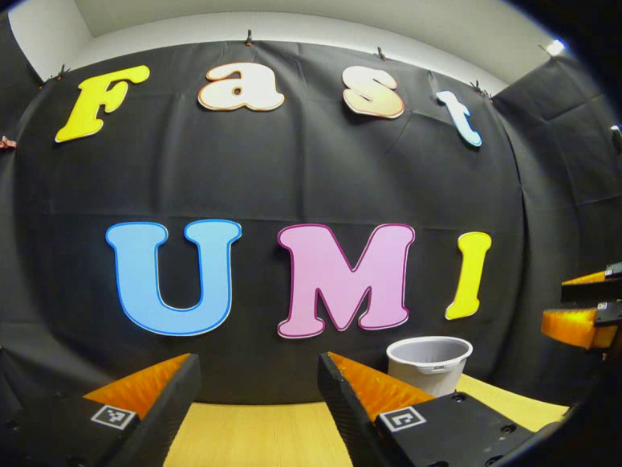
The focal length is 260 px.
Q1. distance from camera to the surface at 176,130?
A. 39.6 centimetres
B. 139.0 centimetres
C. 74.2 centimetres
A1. A

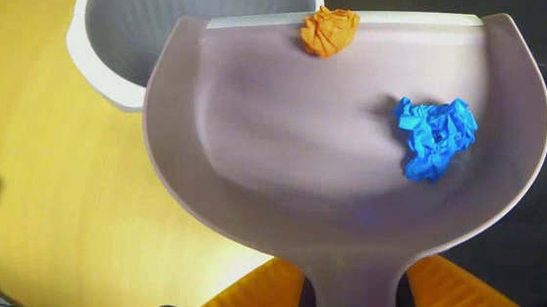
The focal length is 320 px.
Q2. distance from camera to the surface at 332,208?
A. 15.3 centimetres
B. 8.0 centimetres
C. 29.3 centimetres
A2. A

